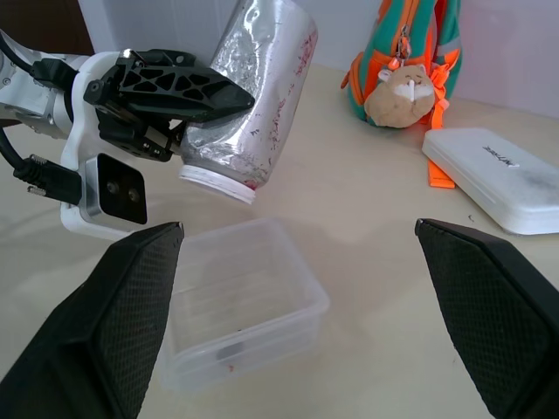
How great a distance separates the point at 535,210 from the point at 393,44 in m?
0.288

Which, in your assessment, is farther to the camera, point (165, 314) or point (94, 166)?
point (94, 166)

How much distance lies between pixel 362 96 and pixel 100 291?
513mm

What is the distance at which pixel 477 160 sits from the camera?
363mm

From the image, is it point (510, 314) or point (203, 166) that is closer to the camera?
point (510, 314)

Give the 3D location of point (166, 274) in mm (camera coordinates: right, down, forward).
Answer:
(-28, 17, 89)

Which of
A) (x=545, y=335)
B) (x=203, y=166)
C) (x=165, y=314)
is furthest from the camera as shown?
(x=203, y=166)

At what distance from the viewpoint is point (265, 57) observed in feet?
0.612

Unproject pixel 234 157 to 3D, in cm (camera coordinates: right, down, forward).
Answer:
(-2.1, -2.7, 17.9)

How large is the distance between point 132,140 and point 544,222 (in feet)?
1.117

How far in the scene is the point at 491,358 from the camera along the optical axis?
0.068 meters

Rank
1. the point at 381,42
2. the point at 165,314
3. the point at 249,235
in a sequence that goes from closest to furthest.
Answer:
the point at 165,314
the point at 249,235
the point at 381,42

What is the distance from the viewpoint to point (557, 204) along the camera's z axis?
0.981ft

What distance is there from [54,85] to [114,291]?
0.676 ft

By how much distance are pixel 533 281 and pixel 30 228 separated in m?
0.425

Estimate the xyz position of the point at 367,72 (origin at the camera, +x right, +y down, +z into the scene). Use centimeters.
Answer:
(13.3, -19.9, 49.0)

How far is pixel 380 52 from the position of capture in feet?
1.561

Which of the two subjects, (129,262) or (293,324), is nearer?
(129,262)

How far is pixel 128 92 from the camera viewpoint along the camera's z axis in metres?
0.182

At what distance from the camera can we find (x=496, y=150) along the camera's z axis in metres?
0.380

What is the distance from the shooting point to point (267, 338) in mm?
216

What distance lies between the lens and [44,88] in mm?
230

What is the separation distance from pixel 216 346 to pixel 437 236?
150 mm
